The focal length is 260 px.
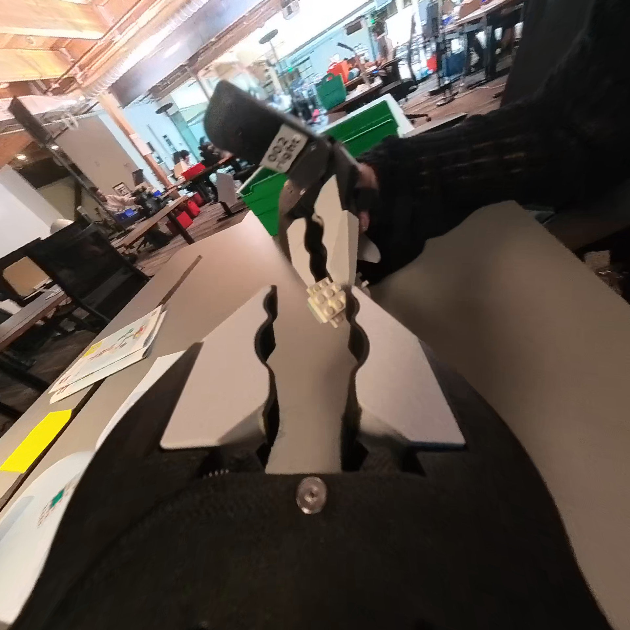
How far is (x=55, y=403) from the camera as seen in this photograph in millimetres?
416

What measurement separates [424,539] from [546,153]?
37.8 cm

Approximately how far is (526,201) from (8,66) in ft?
24.572

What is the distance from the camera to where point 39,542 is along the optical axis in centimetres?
18.4

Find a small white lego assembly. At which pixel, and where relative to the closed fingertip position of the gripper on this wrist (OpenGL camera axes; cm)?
(326, 302), offset (0.7, -0.7, -1.1)

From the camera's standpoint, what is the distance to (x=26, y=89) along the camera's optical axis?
468.3 centimetres

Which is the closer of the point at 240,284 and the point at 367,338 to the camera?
the point at 367,338

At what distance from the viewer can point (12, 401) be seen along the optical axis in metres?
2.724

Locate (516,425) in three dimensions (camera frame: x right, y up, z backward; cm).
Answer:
(11.4, -6.3, -15.0)

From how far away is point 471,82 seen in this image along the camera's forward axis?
3943 mm

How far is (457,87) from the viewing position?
13.549 ft

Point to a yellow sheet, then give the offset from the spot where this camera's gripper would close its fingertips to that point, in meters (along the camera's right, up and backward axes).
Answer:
(37,439), offset (-0.377, -0.185, -0.207)

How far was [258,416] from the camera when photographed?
6.9 cm

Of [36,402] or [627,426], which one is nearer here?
[627,426]

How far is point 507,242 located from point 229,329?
27.7 cm

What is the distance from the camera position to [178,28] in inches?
186.38

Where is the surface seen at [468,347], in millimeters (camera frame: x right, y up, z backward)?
(113, -24, -196)

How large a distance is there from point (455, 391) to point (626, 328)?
172mm

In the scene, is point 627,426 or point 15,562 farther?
point 15,562
